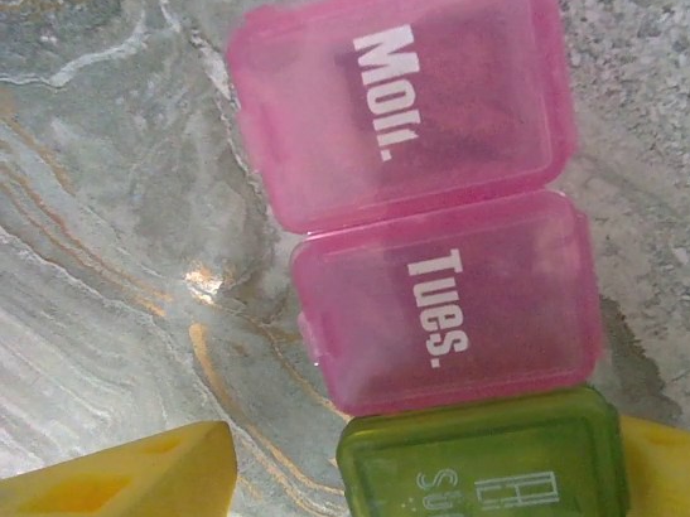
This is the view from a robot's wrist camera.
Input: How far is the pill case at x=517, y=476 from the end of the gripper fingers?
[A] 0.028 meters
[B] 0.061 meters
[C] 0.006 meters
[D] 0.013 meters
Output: A
